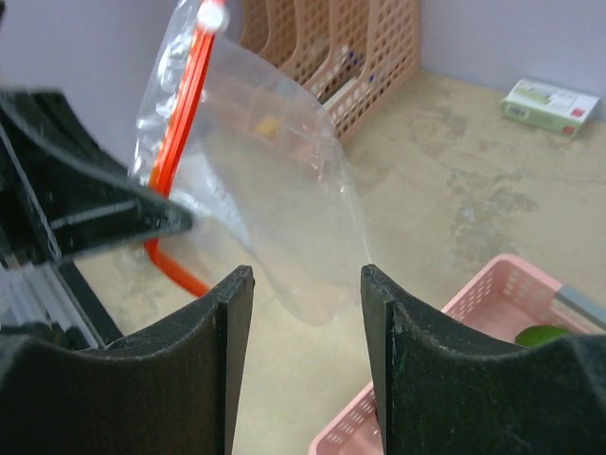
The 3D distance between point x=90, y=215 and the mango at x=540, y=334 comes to 41.9 cm.
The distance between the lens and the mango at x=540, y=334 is 37.9 cm.
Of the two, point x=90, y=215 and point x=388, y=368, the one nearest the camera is point x=388, y=368.
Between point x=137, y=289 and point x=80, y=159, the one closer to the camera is point x=80, y=159.
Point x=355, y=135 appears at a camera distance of 66.2 cm.
